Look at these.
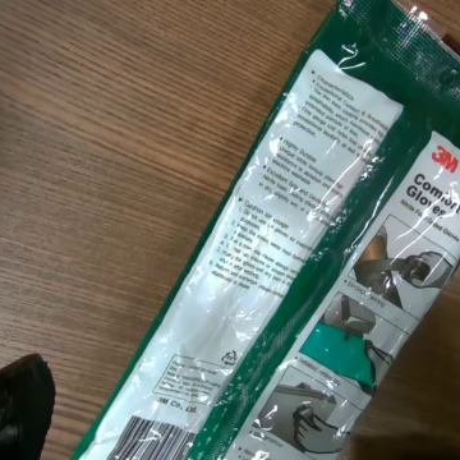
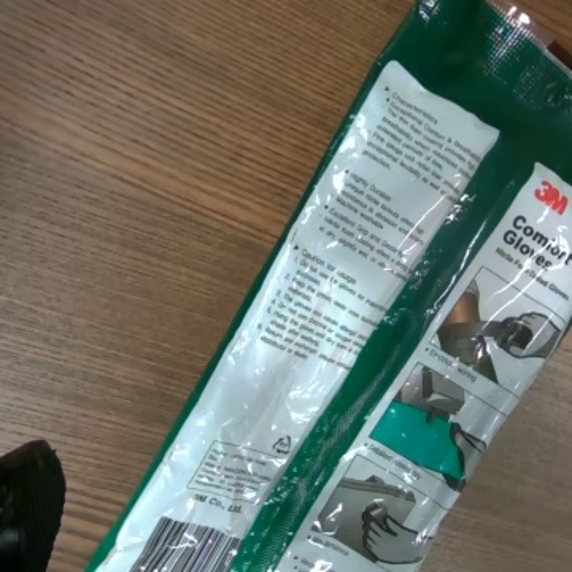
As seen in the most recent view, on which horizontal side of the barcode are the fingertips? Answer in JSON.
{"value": "right"}
